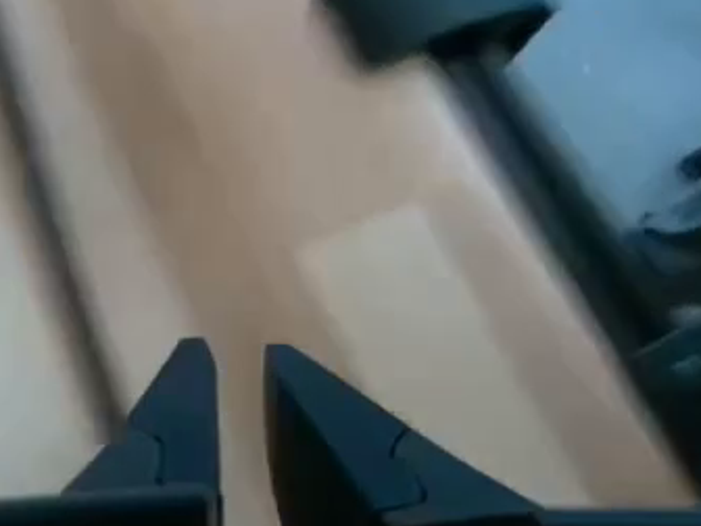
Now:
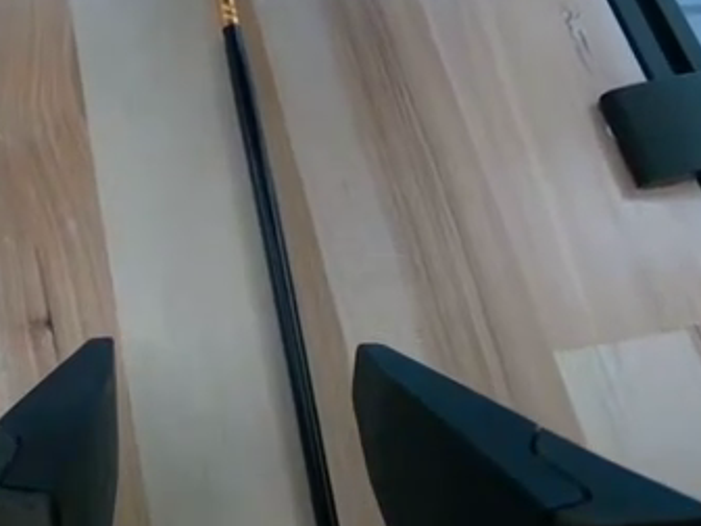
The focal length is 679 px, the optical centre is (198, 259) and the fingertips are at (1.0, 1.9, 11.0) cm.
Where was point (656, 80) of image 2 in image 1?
out of view
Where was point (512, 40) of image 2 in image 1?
out of view
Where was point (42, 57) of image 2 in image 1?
out of view
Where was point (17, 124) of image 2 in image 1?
out of view
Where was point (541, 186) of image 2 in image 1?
[267, 87]
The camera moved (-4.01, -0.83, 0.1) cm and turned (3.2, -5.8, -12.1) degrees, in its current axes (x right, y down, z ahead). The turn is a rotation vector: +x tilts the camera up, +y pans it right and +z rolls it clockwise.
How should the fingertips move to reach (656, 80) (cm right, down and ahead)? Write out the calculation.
In image 1: out of view, so can't triangulate
Depth by eye ≈ 16.2 cm
Right of the camera ≈ 11.1 cm
Down from the camera ≈ -4.3 cm
From the fingertips = (right, down, depth) - fingertips = (11.1, -4.3, 16.2) - (1.0, 1.9, 11.0) = (10.1, -6.2, 5.2) cm
Between the fingers? no
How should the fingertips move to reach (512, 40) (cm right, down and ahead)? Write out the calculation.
In image 1: out of view, so can't triangulate
Depth by eye ≈ 17.2 cm
Right of the camera = (x - centre x) × depth / focal length = (512 - 198) × 17.2 / 679 = 8.0 cm
Down from the camera = (y - centre y) × depth / focal length = (40 - 259) × 17.2 / 679 = -5.5 cm
From the fingertips = (right, down, depth) - fingertips = (8.0, -5.5, 17.2) - (1.0, 1.9, 11.0) = (7.0, -7.4, 6.2) cm
Between the fingers? no
